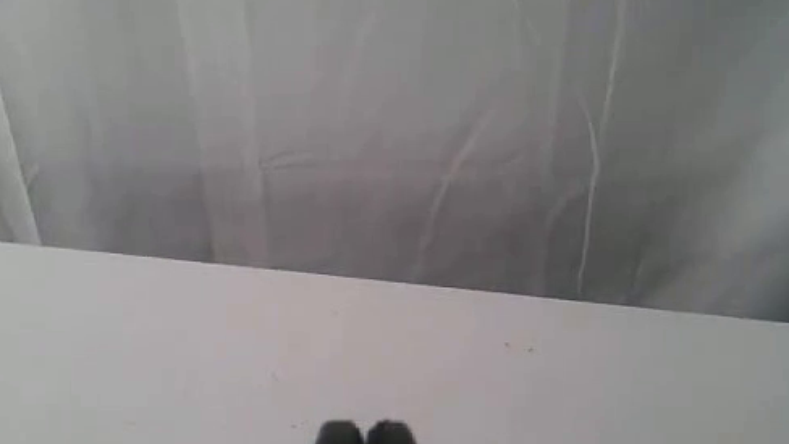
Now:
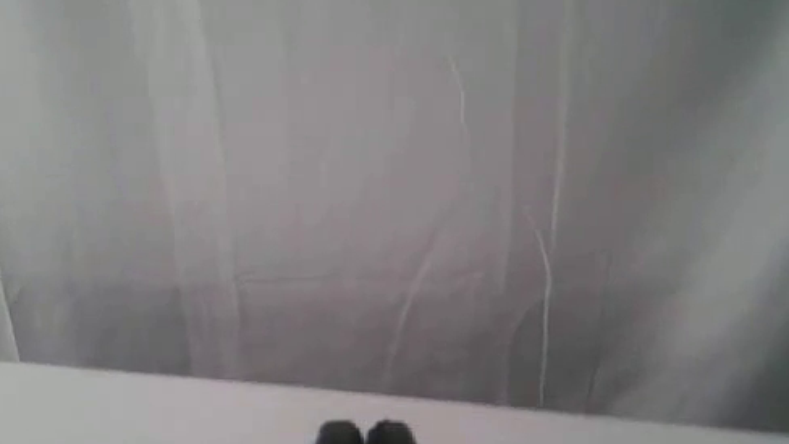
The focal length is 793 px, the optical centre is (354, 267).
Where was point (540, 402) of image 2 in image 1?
[577, 294]
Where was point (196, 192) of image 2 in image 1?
[218, 68]
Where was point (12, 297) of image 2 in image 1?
[31, 178]
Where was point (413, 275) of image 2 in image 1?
[448, 159]
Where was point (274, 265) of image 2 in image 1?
[300, 148]
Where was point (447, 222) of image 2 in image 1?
[487, 101]
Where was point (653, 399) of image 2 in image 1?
[698, 292]
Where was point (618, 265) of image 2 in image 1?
[671, 150]
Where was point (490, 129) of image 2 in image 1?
out of view
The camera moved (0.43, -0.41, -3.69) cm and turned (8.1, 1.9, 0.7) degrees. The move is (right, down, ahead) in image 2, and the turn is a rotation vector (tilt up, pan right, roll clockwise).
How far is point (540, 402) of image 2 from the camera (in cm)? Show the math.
Match in image 1: (577, 294)
Lens distortion: small
Without the rotation = (577, 294) rotated by (-8.1, -1.9, -0.7) degrees = (553, 404)
Parallax in x = 553 - 540 = 13 px
Pixels from centre = 553 - 354 = 199 px
Depth = (focal length * move right - pixels from centre * move ahead) / parallax = (793 * 0.43 - 199 * (-3.69)) / 13 = (340.99 - (-734.31)) / 13 = 1075.3 / 13 = 82.7 cm
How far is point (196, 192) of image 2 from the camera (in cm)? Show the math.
Match in image 1: (218, 68)
Lens distortion: small
Without the rotation = (218, 68) rotated by (-8.1, -1.9, -0.7) degrees = (193, 185)
Parallax in y = 185 - 192 = -7 px, too small to triangulate
Depth: about 80.8 cm
